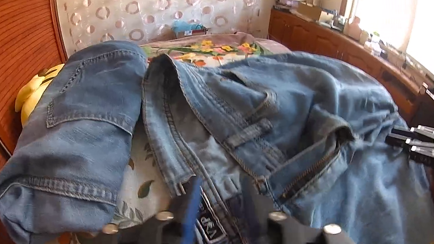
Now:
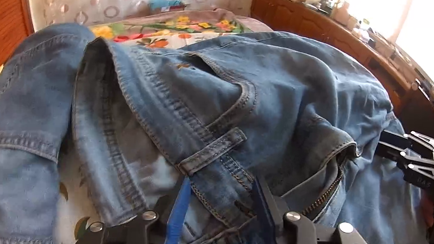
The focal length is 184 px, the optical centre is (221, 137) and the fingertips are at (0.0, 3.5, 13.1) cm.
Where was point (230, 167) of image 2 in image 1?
[261, 144]
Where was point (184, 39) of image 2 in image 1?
[218, 60]
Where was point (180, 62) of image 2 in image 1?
[220, 76]
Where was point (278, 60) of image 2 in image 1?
[293, 75]
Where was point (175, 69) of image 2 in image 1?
[219, 80]
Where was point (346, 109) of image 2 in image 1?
[347, 107]
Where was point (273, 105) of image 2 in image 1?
[289, 105]
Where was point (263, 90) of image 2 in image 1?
[282, 96]
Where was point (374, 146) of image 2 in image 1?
[374, 134]
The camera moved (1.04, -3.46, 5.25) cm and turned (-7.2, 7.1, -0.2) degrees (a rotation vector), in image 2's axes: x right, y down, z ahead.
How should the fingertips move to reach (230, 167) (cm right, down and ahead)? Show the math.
In image 1: (261, 144)
Lens distortion: small
With the camera's turn undone = (261, 144) rotated by (7.2, -7.1, 0.2) degrees = (238, 121)
Shift in y = 121 - 167 = -46 px
Pixels from centre = 121 - 137 = -16 px
Depth = (focal length · move down - pixels from centre · move ahead) / shift = (184 · (-3.46) - (-16) · 5.25) / (-46) = (-636.64 - (-84)) / (-46) = -552.64 / (-46) = 12.0 cm
Right of the camera = (x - centre x) · depth / focal length = (230 - 221) · 12.0 / 184 = 0.6 cm
Down from the camera = (y - centre y) · depth / focal length = (167 - 137) · 12.0 / 184 = 2.0 cm
Offset = (right, down, depth) - fingertips = (0.6, 2.0, 12.0) - (0.0, 3.5, 13.1) = (0.6, -1.5, -1.1) cm
Is that point where the fingertips would close? maybe
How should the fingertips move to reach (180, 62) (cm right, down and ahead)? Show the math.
In image 1: (220, 76)
Lens distortion: too large to triangulate
Depth by eye ≈ 15.4 cm
Right of the camera ≈ -3.7 cm
Down from the camera ≈ -6.9 cm
Offset = (right, down, depth) - fingertips = (-3.7, -6.9, 15.4) - (0.0, 3.5, 13.1) = (-3.7, -10.4, 2.3) cm
Is that point where the fingertips would close? no
